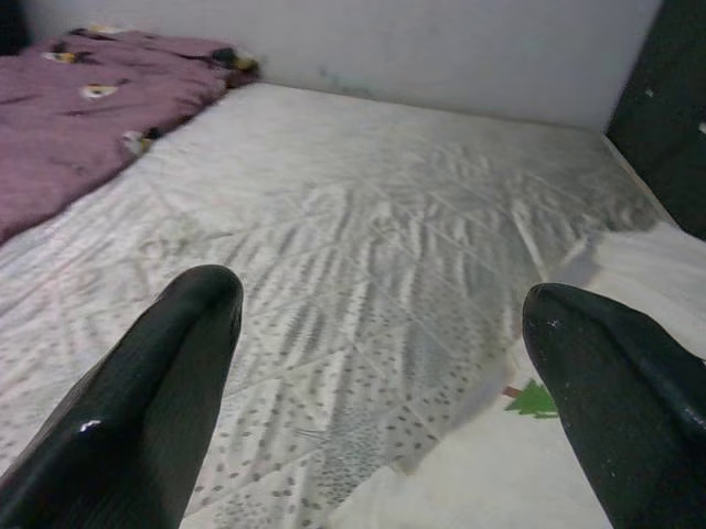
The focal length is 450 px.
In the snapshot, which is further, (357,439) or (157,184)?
(157,184)

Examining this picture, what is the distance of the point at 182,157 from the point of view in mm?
935

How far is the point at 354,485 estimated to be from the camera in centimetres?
42.2

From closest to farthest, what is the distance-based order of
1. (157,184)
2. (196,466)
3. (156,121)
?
1. (196,466)
2. (157,184)
3. (156,121)

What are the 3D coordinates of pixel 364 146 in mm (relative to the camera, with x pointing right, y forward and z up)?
(20, 1065, 275)

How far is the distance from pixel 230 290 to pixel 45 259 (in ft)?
2.235

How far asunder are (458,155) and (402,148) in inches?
5.28

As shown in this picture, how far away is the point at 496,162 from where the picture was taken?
106.2 centimetres

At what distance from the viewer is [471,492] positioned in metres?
0.325

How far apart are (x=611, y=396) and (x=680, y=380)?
12 millimetres

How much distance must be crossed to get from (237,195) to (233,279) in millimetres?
769

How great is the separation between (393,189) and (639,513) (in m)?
0.862

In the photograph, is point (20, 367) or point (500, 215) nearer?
point (20, 367)

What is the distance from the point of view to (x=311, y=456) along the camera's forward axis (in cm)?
44.0

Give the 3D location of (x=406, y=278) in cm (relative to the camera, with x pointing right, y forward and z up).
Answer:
(7.6, 68.4, -2.3)

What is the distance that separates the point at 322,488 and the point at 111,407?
1.329 ft

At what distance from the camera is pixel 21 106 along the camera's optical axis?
100.9 centimetres

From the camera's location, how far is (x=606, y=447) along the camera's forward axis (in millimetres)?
74

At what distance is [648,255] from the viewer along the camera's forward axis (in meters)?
0.516

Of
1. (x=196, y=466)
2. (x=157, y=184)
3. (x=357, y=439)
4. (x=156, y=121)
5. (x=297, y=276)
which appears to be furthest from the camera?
(x=156, y=121)

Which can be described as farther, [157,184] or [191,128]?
[191,128]

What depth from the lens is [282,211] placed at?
80.2 centimetres

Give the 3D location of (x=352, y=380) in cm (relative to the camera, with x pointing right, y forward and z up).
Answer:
(-0.4, 51.9, -13.5)
